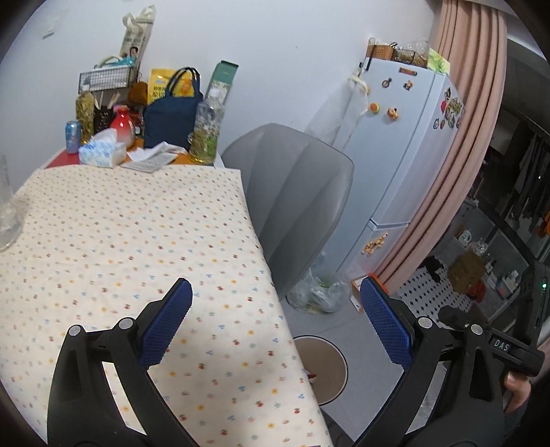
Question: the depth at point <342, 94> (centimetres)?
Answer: 102.0

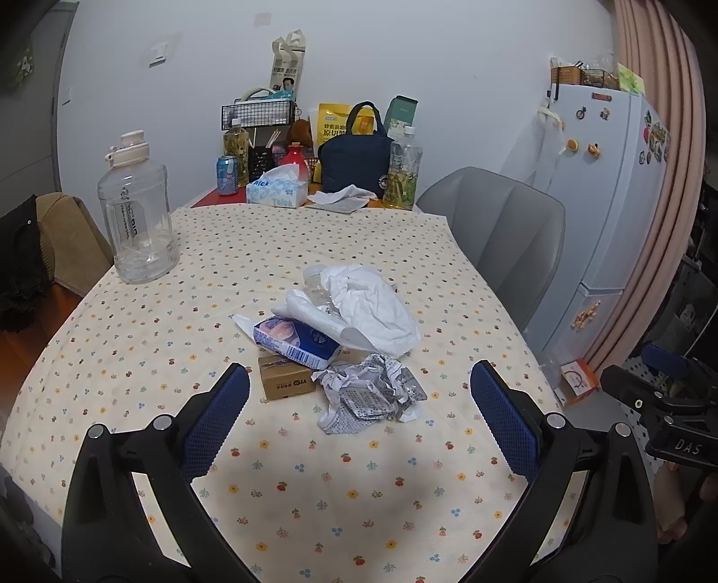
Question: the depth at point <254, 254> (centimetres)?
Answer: 43.3

